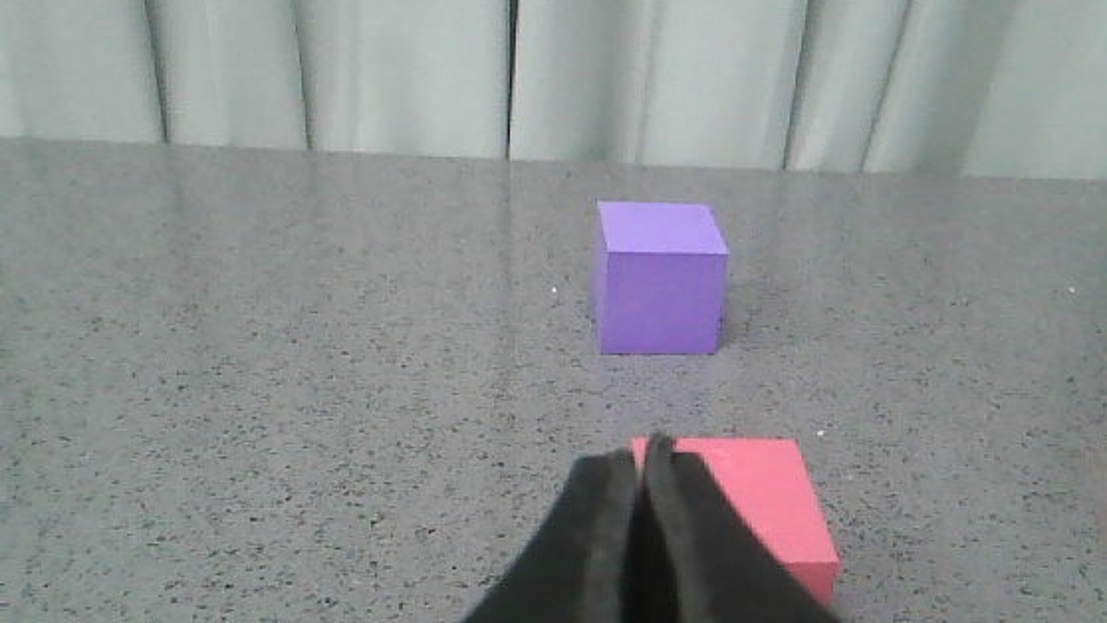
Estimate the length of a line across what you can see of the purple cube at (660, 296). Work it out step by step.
Physical size: about 8.0 cm
Edge pixels: (660, 203), (660, 352)
Size in the image = 352 - 203 = 149 px
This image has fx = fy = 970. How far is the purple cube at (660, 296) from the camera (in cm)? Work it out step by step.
Distance from the camera = focal length * physical size / size in the image = 970 * 8.0 / 149 = 52.1 cm
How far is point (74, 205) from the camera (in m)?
0.602
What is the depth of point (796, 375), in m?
0.495
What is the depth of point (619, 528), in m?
0.098
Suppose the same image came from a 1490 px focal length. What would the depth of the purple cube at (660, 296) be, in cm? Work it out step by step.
Distance from the camera = focal length * physical size / size in the image = 1490 * 8.0 / 149 = 80.0 cm
